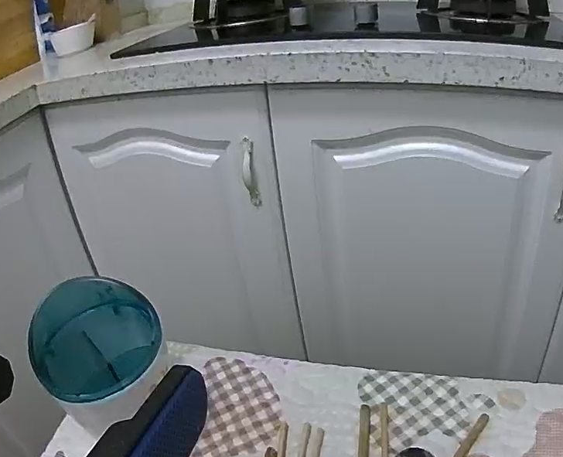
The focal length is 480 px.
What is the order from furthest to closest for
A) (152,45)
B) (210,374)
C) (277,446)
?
1. (152,45)
2. (210,374)
3. (277,446)

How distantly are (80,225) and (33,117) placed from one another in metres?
0.240

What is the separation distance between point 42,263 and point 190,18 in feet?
2.387

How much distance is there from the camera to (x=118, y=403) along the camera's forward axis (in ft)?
1.107

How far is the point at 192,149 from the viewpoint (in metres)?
0.728

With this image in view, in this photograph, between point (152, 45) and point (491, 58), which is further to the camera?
point (152, 45)

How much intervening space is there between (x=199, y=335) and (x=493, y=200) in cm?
64.6

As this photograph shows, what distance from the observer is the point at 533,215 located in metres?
0.598

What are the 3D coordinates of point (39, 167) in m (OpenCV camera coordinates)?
(-0.455, -0.111, 0.800)

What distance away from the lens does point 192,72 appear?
62.5cm

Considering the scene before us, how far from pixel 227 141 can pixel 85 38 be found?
55.9 centimetres

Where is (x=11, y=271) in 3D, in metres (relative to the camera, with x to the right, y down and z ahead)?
(-0.487, 0.069, 0.751)

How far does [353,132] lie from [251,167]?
6.41 inches

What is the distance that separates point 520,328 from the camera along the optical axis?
713mm

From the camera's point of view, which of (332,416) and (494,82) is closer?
(332,416)

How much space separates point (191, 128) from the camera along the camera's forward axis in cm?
70.1

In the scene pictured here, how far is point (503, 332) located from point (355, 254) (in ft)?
0.949

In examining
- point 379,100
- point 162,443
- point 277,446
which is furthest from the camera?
point 379,100

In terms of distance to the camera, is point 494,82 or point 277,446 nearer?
point 277,446

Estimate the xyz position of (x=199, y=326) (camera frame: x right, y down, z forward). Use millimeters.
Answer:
(-171, 197, 956)

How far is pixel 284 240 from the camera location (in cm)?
76.2

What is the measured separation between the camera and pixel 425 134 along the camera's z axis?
596mm

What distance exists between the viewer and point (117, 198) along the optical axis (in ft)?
2.728
